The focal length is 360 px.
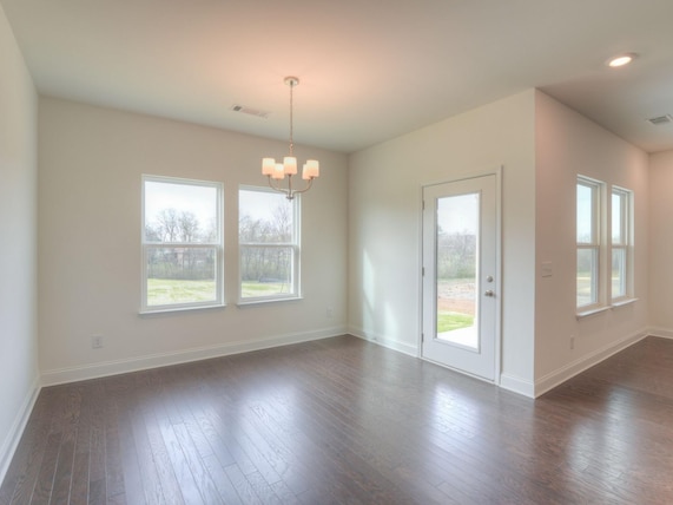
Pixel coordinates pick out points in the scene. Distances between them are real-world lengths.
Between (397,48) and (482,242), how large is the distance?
2099mm

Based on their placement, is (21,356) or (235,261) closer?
(21,356)

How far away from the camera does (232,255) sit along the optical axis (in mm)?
4580

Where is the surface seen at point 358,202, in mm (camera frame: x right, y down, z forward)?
(345, -767, 5455)

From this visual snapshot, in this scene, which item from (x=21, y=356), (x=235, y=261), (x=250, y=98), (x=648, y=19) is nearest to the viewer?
(x=648, y=19)

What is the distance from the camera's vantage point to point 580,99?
3.53 meters

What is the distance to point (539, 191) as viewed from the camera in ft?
10.9

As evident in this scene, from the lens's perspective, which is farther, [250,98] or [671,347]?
[671,347]

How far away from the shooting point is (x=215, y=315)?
4465 mm

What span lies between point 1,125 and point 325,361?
356 centimetres

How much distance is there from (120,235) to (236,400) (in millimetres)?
2191

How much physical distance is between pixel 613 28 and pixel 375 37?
5.18ft

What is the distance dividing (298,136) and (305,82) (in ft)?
5.29

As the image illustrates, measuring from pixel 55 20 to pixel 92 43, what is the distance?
26 cm

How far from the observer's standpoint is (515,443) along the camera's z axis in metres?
2.52

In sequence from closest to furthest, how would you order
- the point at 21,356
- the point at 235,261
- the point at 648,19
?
the point at 648,19 < the point at 21,356 < the point at 235,261

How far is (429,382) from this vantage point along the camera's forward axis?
3.66 meters

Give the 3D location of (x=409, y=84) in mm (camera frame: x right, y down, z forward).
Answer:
(661, -1517, 3218)

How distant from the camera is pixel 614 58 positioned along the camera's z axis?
275 centimetres

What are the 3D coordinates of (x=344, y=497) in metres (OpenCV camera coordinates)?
(0.05, 1.36, 1.97)

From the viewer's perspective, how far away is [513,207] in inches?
137

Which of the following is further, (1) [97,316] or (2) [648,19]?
(1) [97,316]

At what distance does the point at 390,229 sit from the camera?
491 cm
